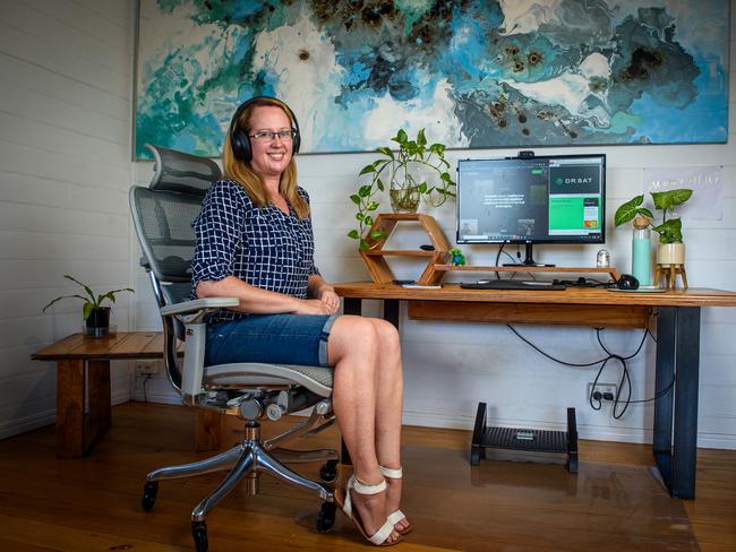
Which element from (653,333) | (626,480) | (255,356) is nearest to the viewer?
(255,356)

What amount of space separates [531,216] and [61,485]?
2.06 meters

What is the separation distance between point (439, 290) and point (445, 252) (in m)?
0.52

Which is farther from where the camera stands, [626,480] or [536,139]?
[536,139]

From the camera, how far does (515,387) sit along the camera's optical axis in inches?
115

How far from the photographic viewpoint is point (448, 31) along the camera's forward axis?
290cm

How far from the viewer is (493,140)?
2.86m

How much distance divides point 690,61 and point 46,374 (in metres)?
3.19

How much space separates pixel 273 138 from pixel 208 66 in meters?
1.57

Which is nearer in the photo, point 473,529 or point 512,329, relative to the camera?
point 473,529

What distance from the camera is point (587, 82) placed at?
2.75 m

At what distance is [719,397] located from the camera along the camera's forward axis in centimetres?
272

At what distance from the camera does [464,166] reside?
2689 mm

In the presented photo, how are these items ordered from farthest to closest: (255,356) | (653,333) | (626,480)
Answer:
1. (653,333)
2. (626,480)
3. (255,356)

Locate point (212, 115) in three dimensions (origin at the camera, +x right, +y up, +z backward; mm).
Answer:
(-810, 834, -3252)

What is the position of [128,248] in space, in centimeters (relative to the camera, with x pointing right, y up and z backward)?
(-131, 15, -343)

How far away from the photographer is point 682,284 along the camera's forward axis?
269 cm

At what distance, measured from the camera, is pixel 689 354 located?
6.82 feet

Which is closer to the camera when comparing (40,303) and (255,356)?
(255,356)

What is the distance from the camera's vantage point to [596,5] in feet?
8.96

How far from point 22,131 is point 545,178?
7.46 ft

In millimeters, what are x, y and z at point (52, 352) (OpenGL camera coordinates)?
(-1262, -306, -2500)

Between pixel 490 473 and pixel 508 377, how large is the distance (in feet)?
2.14
